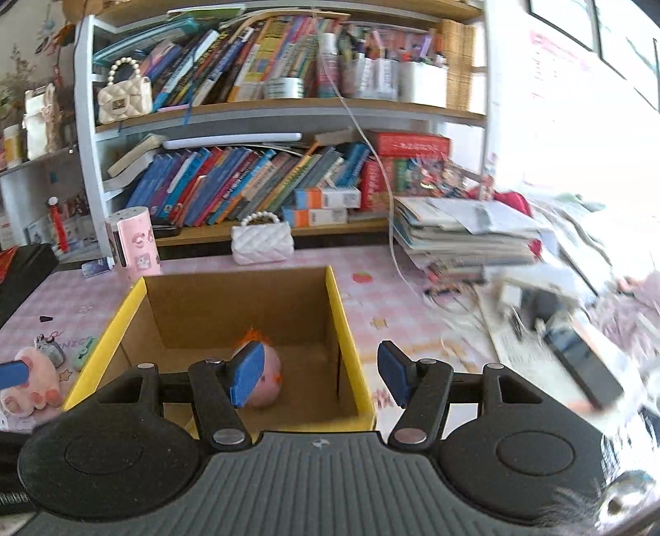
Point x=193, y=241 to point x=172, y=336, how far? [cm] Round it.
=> 33
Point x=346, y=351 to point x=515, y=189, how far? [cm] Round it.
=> 117
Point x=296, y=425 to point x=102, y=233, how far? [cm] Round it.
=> 62
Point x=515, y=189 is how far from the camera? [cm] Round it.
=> 103
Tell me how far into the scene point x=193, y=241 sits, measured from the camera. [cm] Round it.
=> 66
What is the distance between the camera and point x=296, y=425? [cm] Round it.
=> 30
